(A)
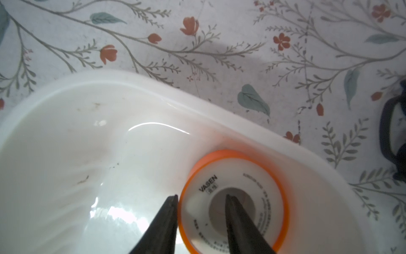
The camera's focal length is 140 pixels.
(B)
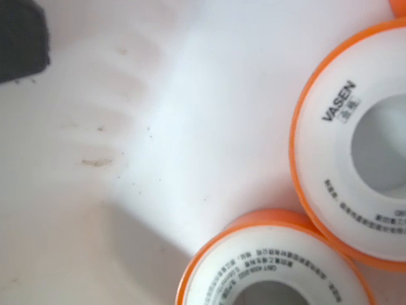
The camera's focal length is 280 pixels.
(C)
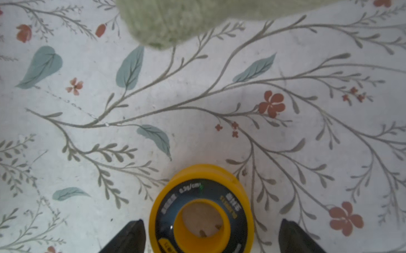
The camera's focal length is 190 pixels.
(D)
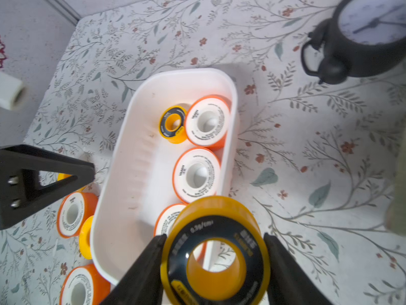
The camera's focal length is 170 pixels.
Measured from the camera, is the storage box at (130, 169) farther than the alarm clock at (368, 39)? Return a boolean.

true

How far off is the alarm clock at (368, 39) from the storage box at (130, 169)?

33.1 cm

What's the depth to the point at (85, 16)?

60.2 cm

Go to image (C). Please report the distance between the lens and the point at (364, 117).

10.6 cm

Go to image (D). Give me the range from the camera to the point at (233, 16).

30.4 cm

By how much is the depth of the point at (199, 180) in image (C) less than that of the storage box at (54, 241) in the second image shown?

2.2 cm

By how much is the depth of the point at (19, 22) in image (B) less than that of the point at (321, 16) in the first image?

4.8 cm

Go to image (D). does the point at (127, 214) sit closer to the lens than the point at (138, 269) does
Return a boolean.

false

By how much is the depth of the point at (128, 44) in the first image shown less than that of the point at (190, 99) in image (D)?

15.1 cm

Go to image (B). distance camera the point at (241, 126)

12.0 cm

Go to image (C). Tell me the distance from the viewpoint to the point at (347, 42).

10.9 cm

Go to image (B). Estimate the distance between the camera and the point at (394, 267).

8.0 cm

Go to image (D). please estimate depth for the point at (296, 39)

24.0 cm

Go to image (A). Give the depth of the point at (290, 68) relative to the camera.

12.4 cm

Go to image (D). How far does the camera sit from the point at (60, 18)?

59.4 cm

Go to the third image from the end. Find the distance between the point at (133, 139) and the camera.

13.2 cm

